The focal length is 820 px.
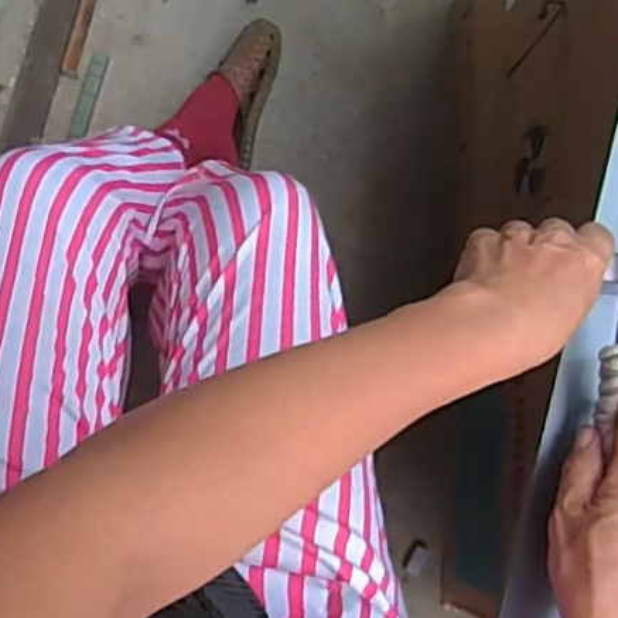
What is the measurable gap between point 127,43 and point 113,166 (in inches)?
19.69

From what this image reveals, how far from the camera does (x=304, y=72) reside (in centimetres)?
112.5

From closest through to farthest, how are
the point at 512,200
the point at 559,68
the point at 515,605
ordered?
1. the point at 515,605
2. the point at 559,68
3. the point at 512,200

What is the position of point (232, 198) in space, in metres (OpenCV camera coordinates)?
(-0.057, -0.082, 0.599)

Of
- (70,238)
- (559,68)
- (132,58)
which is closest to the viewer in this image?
(70,238)

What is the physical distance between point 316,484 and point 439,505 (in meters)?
0.719

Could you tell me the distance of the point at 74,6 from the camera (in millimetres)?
1101

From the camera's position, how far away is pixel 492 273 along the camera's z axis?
1.344 feet

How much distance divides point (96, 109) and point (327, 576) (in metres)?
0.802

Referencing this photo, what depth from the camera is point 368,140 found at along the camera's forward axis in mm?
1126

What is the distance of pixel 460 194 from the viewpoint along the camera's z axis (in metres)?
1.107

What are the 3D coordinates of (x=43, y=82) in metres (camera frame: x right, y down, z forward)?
(-0.360, -0.306, 1.077)

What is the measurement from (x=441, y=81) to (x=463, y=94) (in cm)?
5.4

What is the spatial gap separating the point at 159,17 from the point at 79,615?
1.034 m

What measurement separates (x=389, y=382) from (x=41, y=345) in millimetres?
270

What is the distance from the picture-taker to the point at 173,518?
26.2 centimetres

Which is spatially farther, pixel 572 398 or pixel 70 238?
pixel 70 238

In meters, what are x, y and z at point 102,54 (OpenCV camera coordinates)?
(-0.283, -0.348, 1.095)

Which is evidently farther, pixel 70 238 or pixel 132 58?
pixel 132 58

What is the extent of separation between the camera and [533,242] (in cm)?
42.9

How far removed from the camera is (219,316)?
1.810 ft

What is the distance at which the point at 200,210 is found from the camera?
24.20 inches
